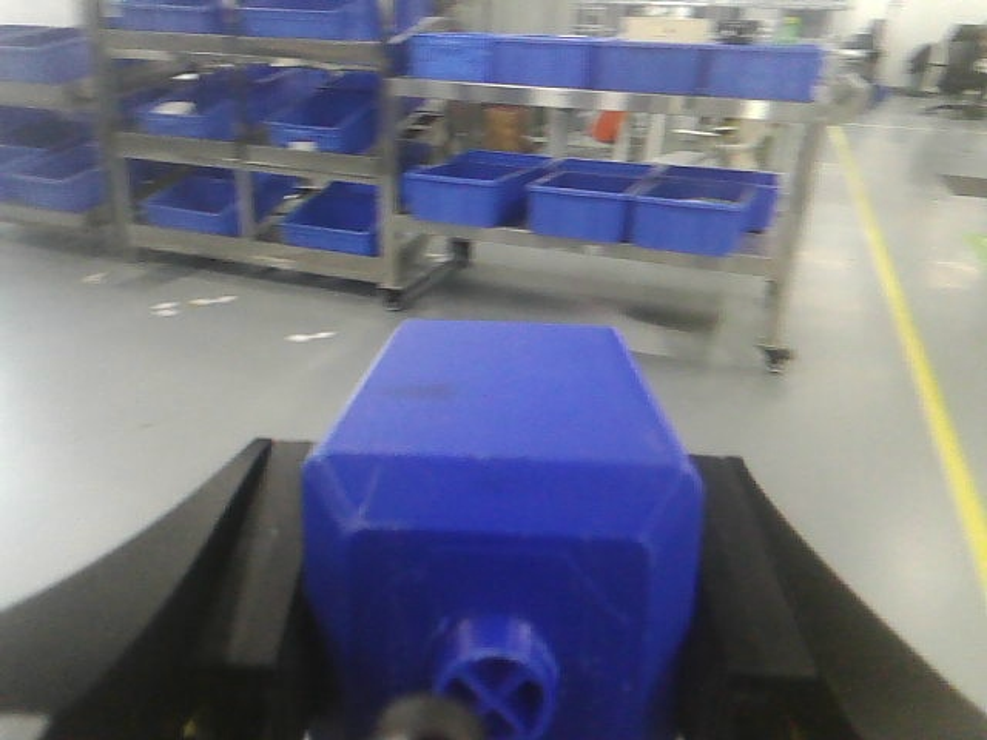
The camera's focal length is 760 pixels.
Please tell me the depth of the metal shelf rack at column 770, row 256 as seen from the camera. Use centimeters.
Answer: 246.1 centimetres
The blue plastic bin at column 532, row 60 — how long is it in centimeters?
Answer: 35.6 centimetres
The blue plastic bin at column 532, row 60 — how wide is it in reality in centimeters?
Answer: 17.4 centimetres
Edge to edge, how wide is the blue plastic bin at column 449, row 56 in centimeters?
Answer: 15.8 centimetres
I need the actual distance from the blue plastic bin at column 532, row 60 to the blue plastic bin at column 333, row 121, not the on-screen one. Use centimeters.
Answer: 105.6 centimetres
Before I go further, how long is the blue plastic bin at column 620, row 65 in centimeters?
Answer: 34.1 centimetres
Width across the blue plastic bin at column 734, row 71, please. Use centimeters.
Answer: 15.4 centimetres
